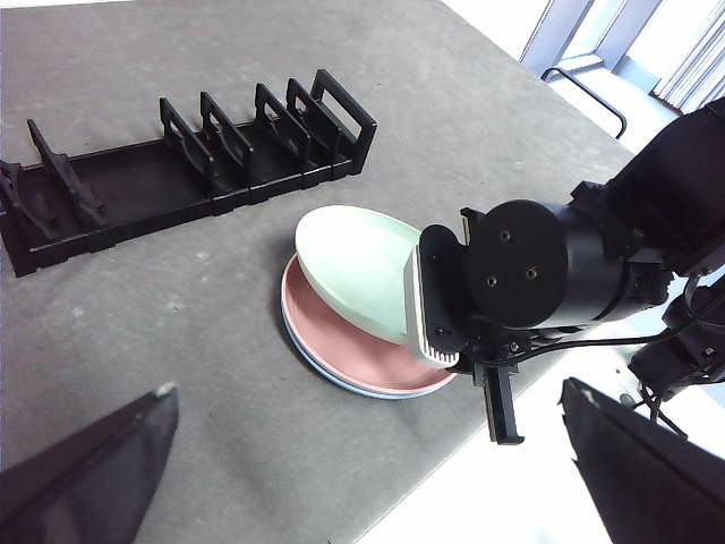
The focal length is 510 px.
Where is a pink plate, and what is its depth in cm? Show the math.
Position in the image: (370, 363)
Opposite edges: (281, 290), (417, 392)
Size in the image = √((417 − 281)² + (392 − 290)²) = 170 px
Real size ≈ 16.0 cm
Depth = focal length × real size / size in the image = 510 × 16.0 / 170 = 48.0 cm
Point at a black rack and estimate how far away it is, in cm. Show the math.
Position in the image: (69, 206)
Opposite edges: (163, 98), (199, 216)
Size in the image = √((199 − 163)² + (216 − 98)²) = 123 px
Real size ≈ 13.0 cm
Depth = focal length × real size / size in the image = 510 × 13.0 / 123 = 53.9 cm
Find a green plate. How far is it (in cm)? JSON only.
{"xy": [354, 249], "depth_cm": 51.2}
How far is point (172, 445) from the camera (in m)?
0.41
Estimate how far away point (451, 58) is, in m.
0.98
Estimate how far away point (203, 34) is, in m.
0.79
